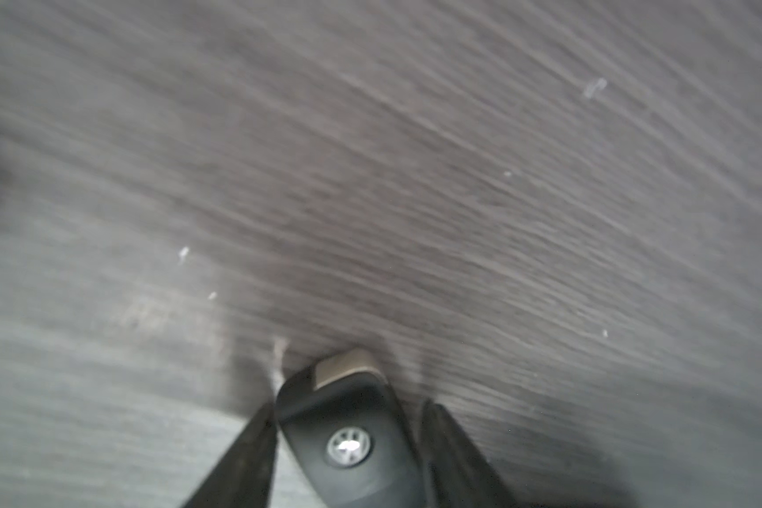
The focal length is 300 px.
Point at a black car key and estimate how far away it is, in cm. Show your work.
Pixel: (339, 413)
Opposite edges: (303, 471), (405, 419)
Span in pixels = √((405 - 303)² + (471 - 419)²) = 114 px
Actual span ≈ 3.2 cm
Distance = focal length × actual span / span in pixels = 300 × 3.2 / 114 = 8.4 cm
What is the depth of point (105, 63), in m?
0.060
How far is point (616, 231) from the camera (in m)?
0.090
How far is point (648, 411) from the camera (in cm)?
11.9
